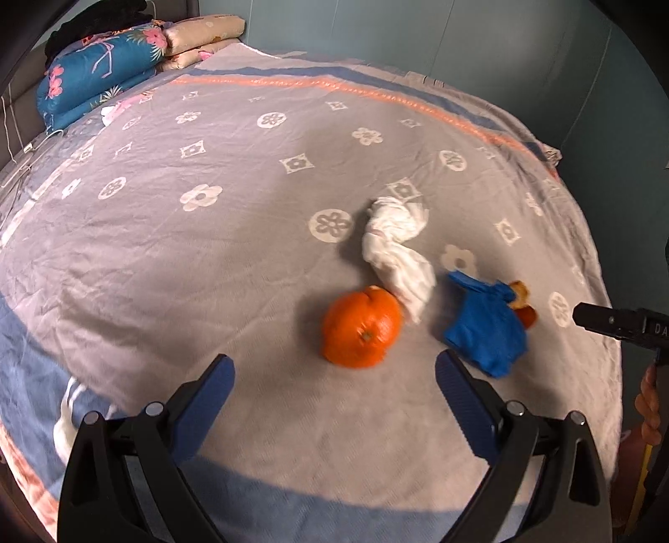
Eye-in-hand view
> Estimate the camera's range to the spot at (289, 255).
21.7 cm.
> Estimate the camera's range to the spot at (194, 221).
22.2 cm.
> Estimate the camera's range to the spot at (360, 265).
22.0 cm.
> Estimate the camera's range to the spot at (422, 411).
15.7 cm.
> Estimate the camera's range to the spot at (501, 122).
47.1 cm.
